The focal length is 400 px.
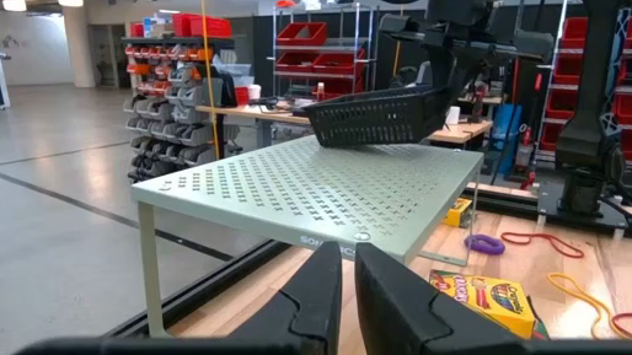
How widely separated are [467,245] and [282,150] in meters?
0.314

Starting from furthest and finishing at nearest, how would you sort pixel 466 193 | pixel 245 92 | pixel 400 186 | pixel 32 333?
pixel 245 92 > pixel 32 333 > pixel 466 193 > pixel 400 186

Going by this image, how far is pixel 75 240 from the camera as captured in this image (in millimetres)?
2520

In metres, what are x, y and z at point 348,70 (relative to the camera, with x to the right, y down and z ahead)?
(0.382, -1.255, 4.744)

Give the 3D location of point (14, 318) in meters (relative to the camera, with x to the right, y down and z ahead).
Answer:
(-1.362, 0.638, 1.742)

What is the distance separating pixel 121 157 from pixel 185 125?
1778 mm

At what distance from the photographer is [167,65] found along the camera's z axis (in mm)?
3108

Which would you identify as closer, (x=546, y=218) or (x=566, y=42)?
(x=546, y=218)

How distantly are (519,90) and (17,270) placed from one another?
4.357 m

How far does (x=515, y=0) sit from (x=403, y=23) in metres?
4.567

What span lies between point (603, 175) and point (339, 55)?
4.581 metres

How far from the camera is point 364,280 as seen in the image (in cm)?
9.1

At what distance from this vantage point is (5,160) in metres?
3.998

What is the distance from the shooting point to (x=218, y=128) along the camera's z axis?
2.949 meters

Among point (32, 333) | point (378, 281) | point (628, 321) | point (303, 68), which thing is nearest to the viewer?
point (378, 281)

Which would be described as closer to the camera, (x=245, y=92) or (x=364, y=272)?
(x=364, y=272)

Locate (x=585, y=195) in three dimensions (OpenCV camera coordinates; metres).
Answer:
(0.447, 0.031, 0.656)

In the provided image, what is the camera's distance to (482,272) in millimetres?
513

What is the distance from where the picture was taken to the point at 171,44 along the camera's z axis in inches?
120.48

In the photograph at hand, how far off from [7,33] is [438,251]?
685.7 centimetres

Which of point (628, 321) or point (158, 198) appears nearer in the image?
point (158, 198)

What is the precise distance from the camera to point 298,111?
2.534m

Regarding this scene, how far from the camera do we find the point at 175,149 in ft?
10.913
